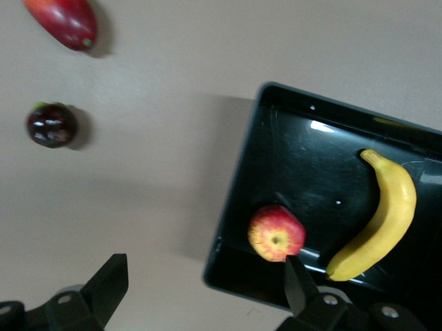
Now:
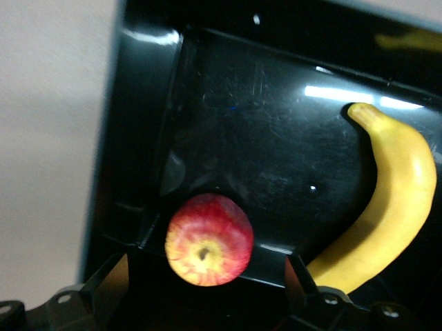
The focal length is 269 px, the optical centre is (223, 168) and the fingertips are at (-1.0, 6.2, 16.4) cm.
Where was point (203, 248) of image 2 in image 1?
[275, 236]
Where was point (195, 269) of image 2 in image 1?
[271, 249]
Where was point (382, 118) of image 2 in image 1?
[382, 159]
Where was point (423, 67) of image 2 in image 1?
[404, 131]
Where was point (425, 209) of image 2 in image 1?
[410, 215]
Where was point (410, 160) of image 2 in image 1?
[400, 185]
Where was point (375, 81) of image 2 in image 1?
[377, 136]
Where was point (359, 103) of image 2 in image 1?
[367, 149]
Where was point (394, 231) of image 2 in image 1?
[392, 229]
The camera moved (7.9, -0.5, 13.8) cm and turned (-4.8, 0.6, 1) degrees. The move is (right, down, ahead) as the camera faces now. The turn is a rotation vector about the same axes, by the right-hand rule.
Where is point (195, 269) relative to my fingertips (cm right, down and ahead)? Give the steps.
Match in image 1: (271, 249)
Lens distortion: small
With the camera's turn undone = (271, 249) rotated by (4.8, -0.6, -1) degrees = (268, 224)
Disparity in x = 268 - 195 = 73 px
Pixels from centre = 268 - 223 = 45 px
Depth = (focal length × move right - pixels from centre × move ahead) / disparity = (269 × 7.9 - 45 × 13.8) / 73 = (2125.1 - 621) / 73 = 1504.1 / 73 = 20.6 cm
Right of the camera = (x - centre x) × depth / focal length = (195 - 223) × 20.6 / 269 = -2.1 cm
Down from the camera = (y - centre y) × depth / focal length = (269 - 168) × 20.6 / 269 = 7.7 cm
From the fingertips = (right, down, depth) - fingertips = (-2.1, 7.7, 20.6) - (-1.0, 6.2, 16.4) = (-1.1, 1.5, 4.2) cm
Between the fingers? no
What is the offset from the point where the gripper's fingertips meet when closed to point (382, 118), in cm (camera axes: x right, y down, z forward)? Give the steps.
Match in image 1: (382, 159)
Lens distortion: small
With the camera's turn undone = (382, 159) rotated by (4.8, -0.6, -1) degrees = (379, 134)
Disparity in y = 134 - 118 = 16 px
Pixels from centre = 134 - 168 = -34 px
Depth = (focal length × move down - pixels from centre × move ahead) / disparity = (269 × (-0.5) - (-34) × 13.8) / 16 = (-134.5 - (-469.2)) / 16 = 334.7 / 16 = 20.9 cm
Right of the camera ≈ 12.6 cm
Down from the camera ≈ -3.9 cm
From the fingertips = (right, down, depth) - fingertips = (12.6, -3.9, 20.9) - (-1.0, 6.2, 16.4) = (13.6, -10.1, 4.5) cm
Between the fingers? no
